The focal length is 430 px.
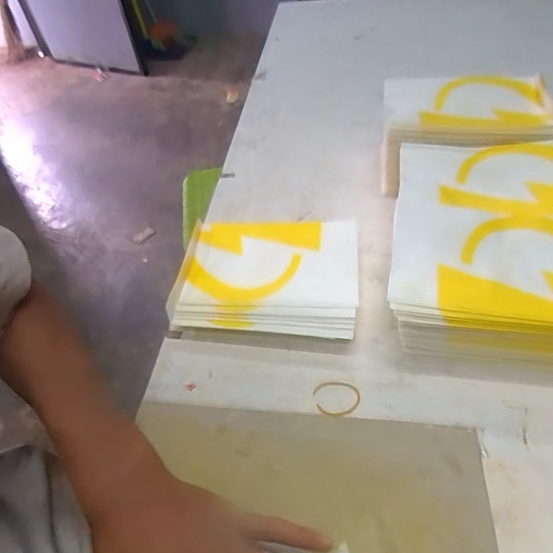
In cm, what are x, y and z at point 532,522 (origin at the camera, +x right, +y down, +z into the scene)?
(17.9, 17.2, 30.5)

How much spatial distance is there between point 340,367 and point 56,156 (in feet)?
6.840

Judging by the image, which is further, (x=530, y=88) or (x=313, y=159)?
(x=313, y=159)

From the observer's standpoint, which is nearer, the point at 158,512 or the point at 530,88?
the point at 158,512

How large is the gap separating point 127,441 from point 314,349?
0.605 feet

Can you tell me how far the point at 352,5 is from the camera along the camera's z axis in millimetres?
1055

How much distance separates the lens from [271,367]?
40.7cm

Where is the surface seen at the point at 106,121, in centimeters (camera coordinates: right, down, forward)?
(-88.0, -79.9, 223.3)

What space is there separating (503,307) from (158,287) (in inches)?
50.04

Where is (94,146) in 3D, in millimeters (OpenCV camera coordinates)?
(-865, -621, 2056)

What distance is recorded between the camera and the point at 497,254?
374 millimetres

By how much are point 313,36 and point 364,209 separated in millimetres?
594

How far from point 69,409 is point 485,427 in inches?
12.67

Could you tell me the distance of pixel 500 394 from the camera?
0.368 metres

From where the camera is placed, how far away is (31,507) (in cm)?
39.1

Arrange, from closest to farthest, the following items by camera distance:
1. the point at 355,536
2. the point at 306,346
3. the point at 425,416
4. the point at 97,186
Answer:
the point at 355,536, the point at 425,416, the point at 306,346, the point at 97,186

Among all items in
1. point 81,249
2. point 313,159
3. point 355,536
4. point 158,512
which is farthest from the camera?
point 81,249

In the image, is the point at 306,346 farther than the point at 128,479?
Yes

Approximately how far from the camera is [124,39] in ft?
8.060

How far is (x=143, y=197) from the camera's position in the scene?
1.640m

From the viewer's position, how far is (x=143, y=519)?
0.271 m

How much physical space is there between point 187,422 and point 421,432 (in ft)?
0.638

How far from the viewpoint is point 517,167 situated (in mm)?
447
